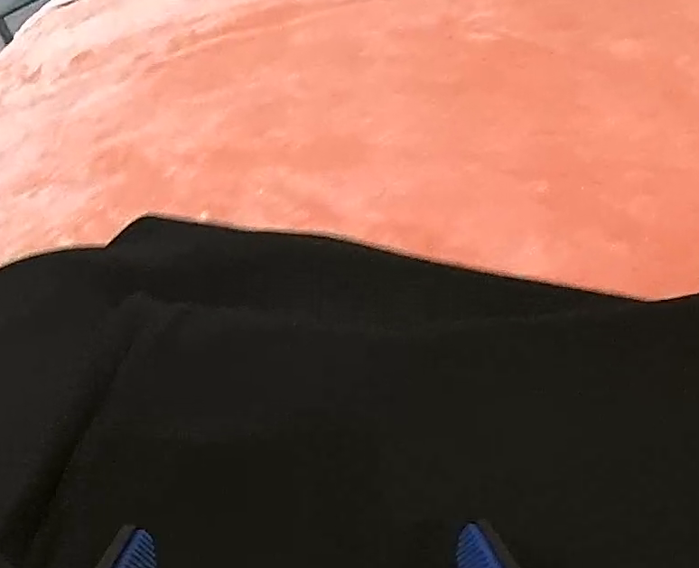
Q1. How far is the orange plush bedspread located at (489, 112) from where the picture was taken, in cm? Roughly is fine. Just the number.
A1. 33

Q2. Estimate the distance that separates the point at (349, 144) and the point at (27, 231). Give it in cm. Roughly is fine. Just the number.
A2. 22

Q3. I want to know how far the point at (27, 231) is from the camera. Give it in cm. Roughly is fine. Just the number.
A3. 34

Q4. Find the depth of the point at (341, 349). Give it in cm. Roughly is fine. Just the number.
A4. 21

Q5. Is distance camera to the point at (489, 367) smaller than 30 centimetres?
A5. yes

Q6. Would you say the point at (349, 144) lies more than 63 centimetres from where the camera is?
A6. no

